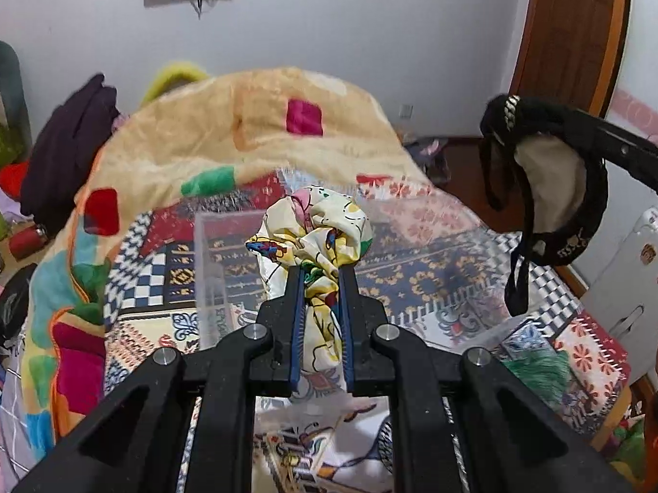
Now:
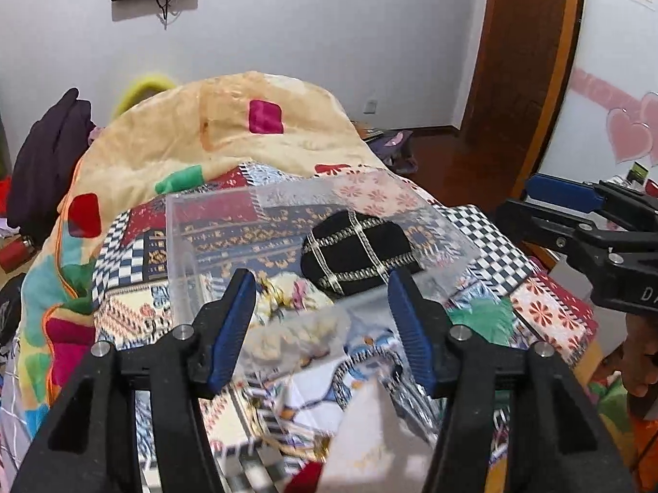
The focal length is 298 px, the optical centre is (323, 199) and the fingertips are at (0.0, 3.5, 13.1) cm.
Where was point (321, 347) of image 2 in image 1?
[367, 400]
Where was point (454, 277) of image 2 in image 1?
[506, 318]
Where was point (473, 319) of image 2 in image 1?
[529, 371]
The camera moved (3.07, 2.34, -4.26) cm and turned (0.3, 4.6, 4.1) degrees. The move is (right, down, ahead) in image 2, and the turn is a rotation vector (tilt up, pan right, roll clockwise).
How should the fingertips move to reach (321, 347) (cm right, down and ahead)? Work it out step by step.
Same point in image 1: (367, 400)
Lens distortion: too large to triangulate
Depth ≈ 22.1 cm
Right of the camera ≈ -0.1 cm
Down from the camera ≈ 12.0 cm
Offset = (right, down, depth) − fingertips = (-0.1, 12.0, 22.1) − (0.0, 3.5, 13.1) = (-0.1, 8.5, 9.0) cm
Would closing now pinch that exact spot? no
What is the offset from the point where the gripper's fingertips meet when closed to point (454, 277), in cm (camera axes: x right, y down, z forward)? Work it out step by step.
Same point in image 1: (506, 318)
Lens distortion: too large to triangulate
Depth ≈ 24.9 cm
Right of the camera ≈ 12.2 cm
Down from the camera ≈ 7.2 cm
Offset = (right, down, depth) − fingertips = (12.2, 7.2, 24.9) − (0.0, 3.5, 13.1) = (12.2, 3.7, 11.8) cm
Would closing now pinch that exact spot? no
